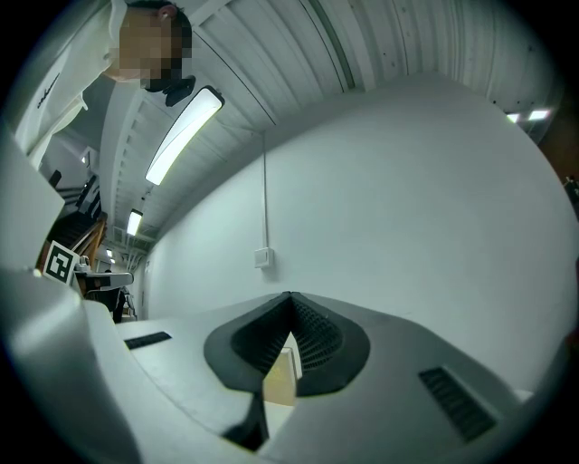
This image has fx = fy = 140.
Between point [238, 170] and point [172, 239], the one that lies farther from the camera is point [172, 239].
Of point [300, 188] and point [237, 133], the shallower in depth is point [300, 188].
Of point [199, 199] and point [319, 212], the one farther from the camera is point [199, 199].
